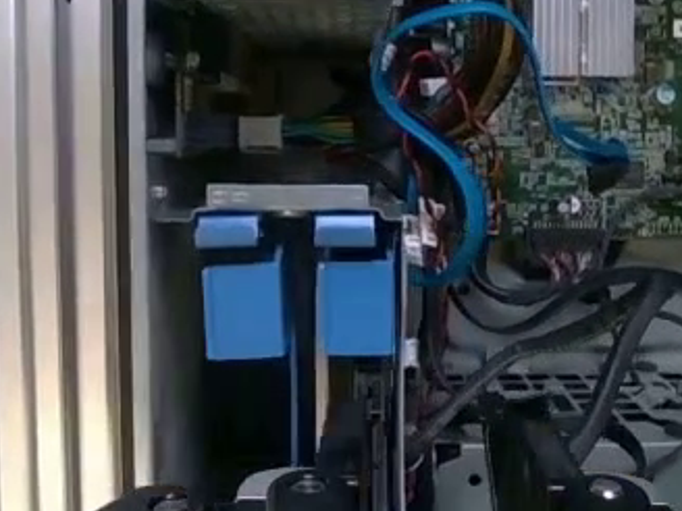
Please tell me the depth of point (504, 331) as seen from the camera. Give it in inches. Roughly is fine. -> 15
So how far away from us is point (196, 389) in this picture (inches)? Roughly is fine. -> 11
depth of point (676, 401)
Give it in inches. Roughly is fine. -> 13
